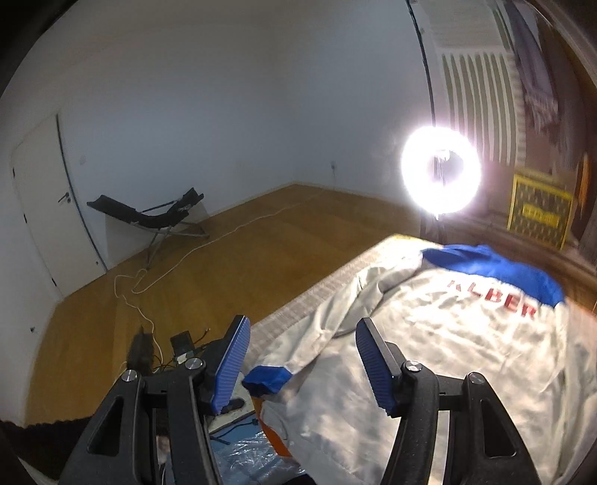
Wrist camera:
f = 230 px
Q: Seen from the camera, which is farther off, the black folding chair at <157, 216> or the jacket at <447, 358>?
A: black folding chair
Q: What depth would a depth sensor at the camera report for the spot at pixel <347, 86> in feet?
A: 5.1
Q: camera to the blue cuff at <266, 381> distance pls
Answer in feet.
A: 1.1
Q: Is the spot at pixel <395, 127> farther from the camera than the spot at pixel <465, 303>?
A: Yep.
